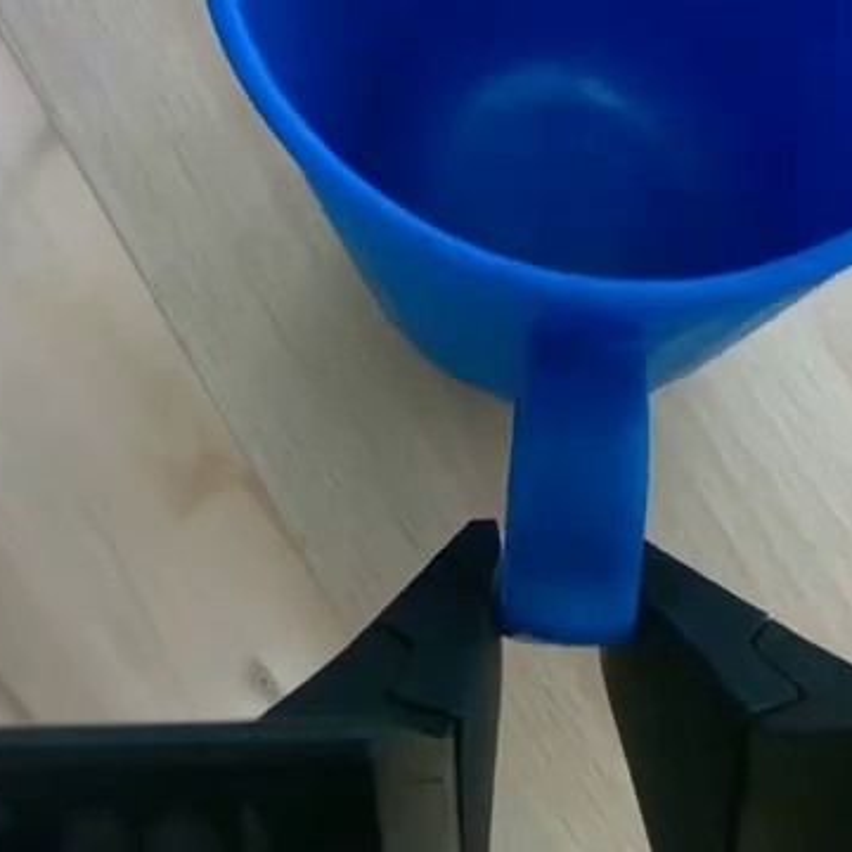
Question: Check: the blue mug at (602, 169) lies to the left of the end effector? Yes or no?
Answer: no

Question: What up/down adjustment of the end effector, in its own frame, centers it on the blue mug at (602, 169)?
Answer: 1.9 inches up

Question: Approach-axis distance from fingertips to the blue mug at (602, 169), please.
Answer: 2.6 inches

